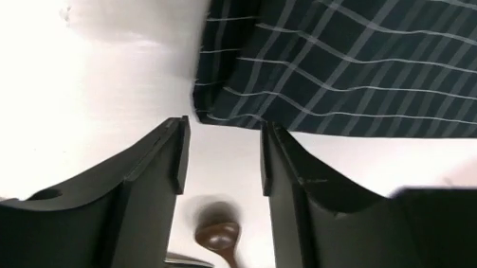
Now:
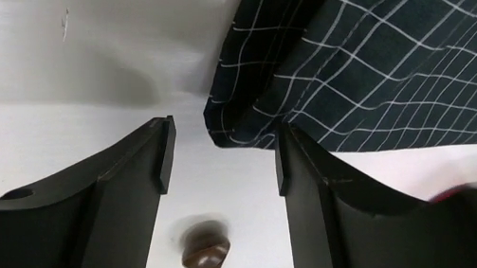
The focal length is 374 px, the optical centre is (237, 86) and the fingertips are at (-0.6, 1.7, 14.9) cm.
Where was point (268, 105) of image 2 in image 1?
[237, 85]
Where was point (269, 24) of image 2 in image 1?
[239, 14]
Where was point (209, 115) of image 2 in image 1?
[196, 96]
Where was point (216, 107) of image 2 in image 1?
[202, 89]
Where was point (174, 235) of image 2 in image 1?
[188, 212]
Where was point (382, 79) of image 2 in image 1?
[347, 61]
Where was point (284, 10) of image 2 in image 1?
[251, 2]
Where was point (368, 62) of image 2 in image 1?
[331, 45]
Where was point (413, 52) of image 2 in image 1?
[372, 35]
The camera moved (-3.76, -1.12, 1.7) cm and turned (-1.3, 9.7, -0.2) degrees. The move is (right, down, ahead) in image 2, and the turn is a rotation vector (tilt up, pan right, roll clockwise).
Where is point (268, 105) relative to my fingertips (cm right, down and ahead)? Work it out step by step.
Match in image 1: (237, 85)
Lens distortion: small
With the camera's turn undone = (237, 85) rotated by (1.3, -9.7, 0.2) degrees = (173, 76)
Shift in x = 173 - 268 = -95 px
Pixels from centre = 173 - 237 = -64 px
Depth = (focal length * move right - pixels from centre * move ahead) / shift = (374 * (-3.76) - (-64) * 1.7) / (-95) = (-1406.24 - (-108.8)) / (-95) = -1297.44 / (-95) = 13.7 cm
Right of the camera = (x - centre x) * depth / focal length = (268 - 237) * 13.7 / 374 = 1.1 cm
Down from the camera = (y - centre y) * depth / focal length = (105 - 86) * 13.7 / 374 = 0.7 cm
From the fingertips = (right, down, depth) - fingertips = (1.1, 0.7, 13.7) - (-0.6, 1.7, 14.9) = (1.7, -1.0, -1.2) cm
Between the fingers? maybe
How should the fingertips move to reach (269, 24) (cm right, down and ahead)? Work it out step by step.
Match in image 1: (239, 14)
Lens distortion: small
With the camera's turn undone = (239, 14) rotated by (1.3, -9.7, 0.2) degrees = (175, 4)
Shift in x = 175 - 269 = -94 px
Pixels from centre = 175 - 237 = -62 px
Depth = (focal length * move right - pixels from centre * move ahead) / shift = (374 * (-3.76) - (-62) * 1.7) / (-94) = (-1406.24 - (-105.4)) / (-94) = -1300.84 / (-94) = 13.8 cm
Right of the camera = (x - centre x) * depth / focal length = (269 - 237) * 13.8 / 374 = 1.2 cm
Down from the camera = (y - centre y) * depth / focal length = (24 - 86) * 13.8 / 374 = -2.3 cm
From the fingertips = (right, down, depth) - fingertips = (1.2, -2.3, 13.8) - (-0.6, 1.7, 14.9) = (1.8, -4.0, -1.1) cm
Between the fingers? no
